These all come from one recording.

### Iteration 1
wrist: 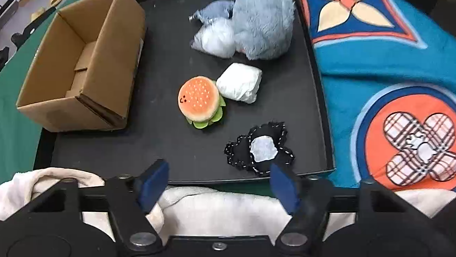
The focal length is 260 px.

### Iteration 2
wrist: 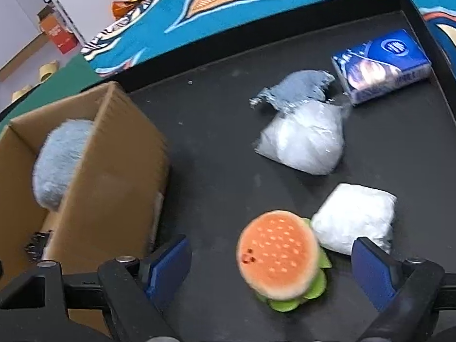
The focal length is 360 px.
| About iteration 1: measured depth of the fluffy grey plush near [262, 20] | 0.26 metres. |
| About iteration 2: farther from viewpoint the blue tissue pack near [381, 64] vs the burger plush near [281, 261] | The blue tissue pack. |
